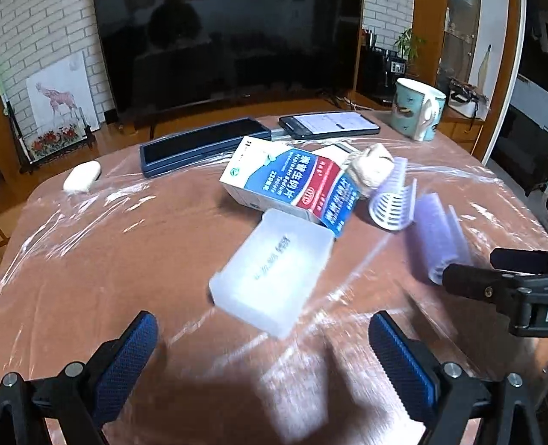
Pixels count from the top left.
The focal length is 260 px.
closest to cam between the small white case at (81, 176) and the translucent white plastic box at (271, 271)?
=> The translucent white plastic box, I think.
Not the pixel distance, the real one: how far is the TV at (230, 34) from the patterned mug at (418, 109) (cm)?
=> My estimate is 98.9 centimetres.
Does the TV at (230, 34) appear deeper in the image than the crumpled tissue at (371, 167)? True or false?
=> True
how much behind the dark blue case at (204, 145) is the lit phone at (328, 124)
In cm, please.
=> The gap is 7.2 centimetres.
